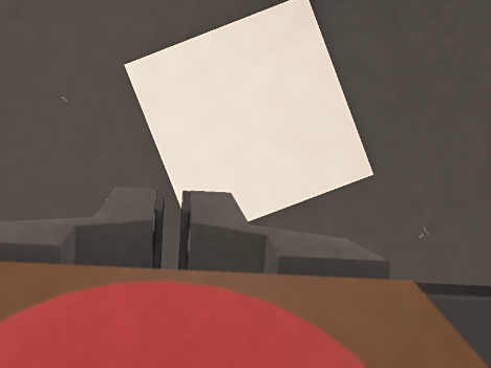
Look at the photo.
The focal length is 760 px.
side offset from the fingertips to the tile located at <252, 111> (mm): right 27
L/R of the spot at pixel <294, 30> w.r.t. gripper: right
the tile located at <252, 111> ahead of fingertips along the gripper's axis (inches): 3.6
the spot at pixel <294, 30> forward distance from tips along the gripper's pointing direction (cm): 9.3
